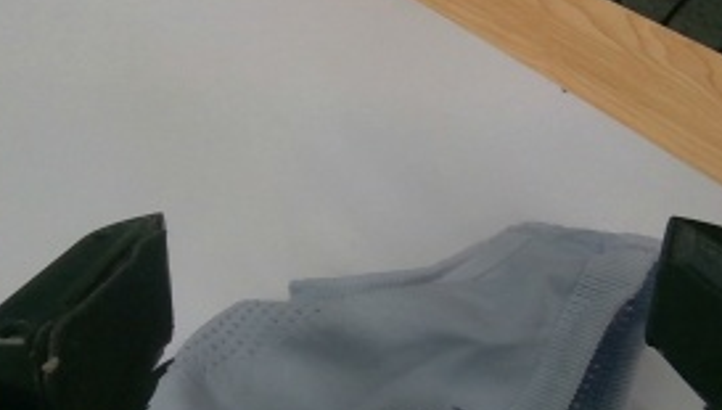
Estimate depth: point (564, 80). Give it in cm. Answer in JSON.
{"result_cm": 30.8}

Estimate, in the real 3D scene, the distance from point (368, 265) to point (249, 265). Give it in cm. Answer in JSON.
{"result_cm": 4.8}

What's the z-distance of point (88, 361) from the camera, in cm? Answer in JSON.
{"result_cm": 6.7}

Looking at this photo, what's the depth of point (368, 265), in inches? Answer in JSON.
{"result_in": 8.9}

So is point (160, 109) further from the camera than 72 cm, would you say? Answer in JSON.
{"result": false}

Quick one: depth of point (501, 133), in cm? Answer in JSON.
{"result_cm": 26.3}

